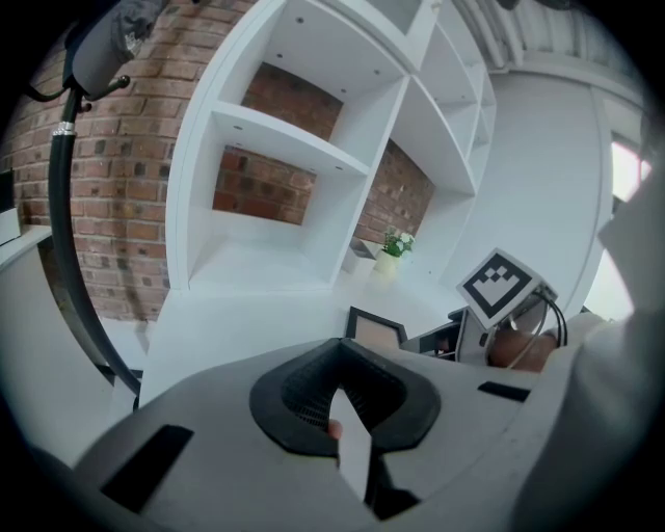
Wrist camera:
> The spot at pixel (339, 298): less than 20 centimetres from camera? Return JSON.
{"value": false}
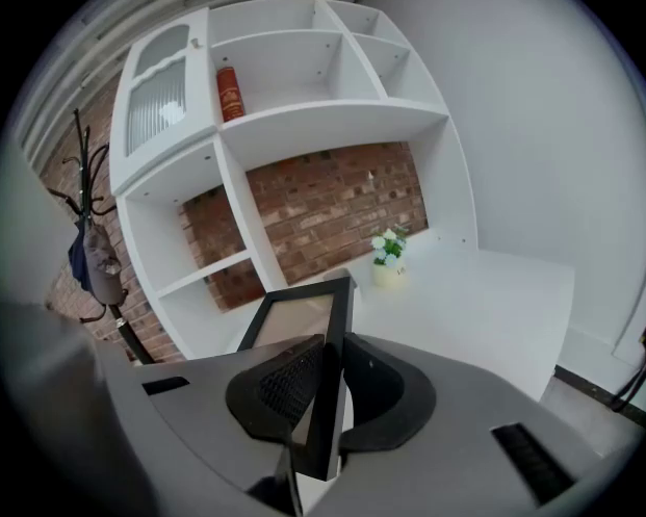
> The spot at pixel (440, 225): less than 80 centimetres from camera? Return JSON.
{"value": true}
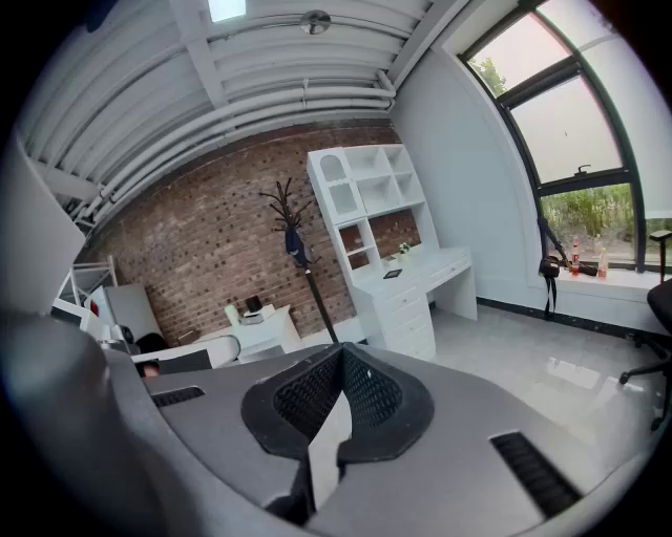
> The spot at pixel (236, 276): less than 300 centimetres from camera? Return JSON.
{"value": true}
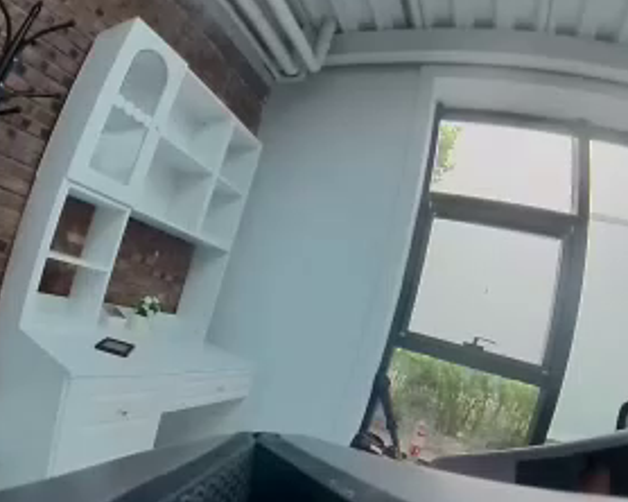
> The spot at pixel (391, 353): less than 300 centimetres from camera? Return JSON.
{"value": true}
